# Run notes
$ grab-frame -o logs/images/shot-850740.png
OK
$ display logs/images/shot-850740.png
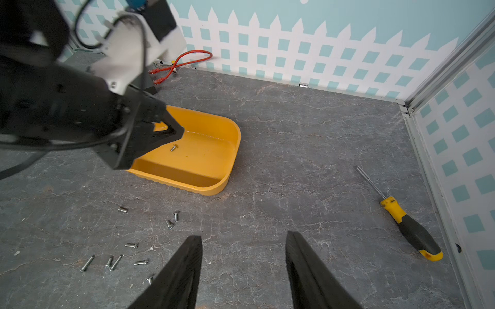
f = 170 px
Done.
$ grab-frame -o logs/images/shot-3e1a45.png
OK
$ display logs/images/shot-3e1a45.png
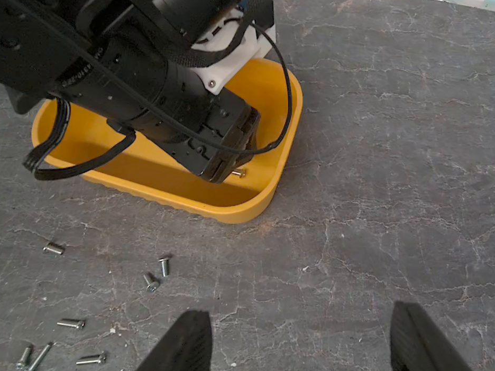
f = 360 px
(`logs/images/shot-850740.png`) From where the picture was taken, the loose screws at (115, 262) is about 0.301 m away.
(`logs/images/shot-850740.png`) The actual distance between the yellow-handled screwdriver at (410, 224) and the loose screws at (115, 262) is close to 0.534 m.
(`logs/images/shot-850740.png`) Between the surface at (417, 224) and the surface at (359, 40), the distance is 0.433 m.
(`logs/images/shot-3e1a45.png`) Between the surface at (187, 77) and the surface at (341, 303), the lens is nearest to the surface at (187, 77).
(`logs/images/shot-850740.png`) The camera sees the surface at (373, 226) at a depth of 0.340 m.
